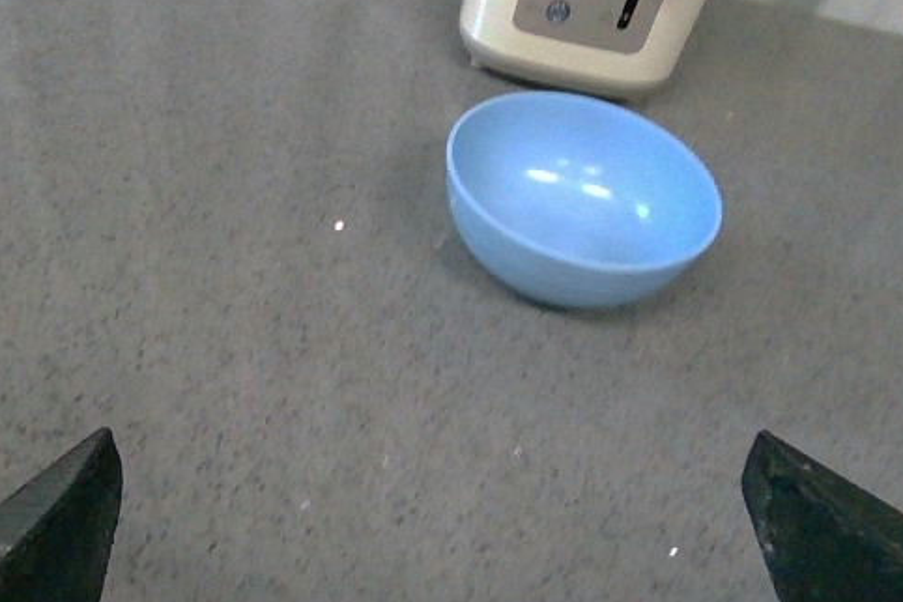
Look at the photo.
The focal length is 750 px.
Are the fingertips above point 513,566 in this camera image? yes
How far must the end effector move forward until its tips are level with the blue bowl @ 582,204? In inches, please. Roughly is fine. 12 in
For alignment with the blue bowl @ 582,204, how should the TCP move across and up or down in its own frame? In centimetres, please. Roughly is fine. 12 cm to the right, then 9 cm down
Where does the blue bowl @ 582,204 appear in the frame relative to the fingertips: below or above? above
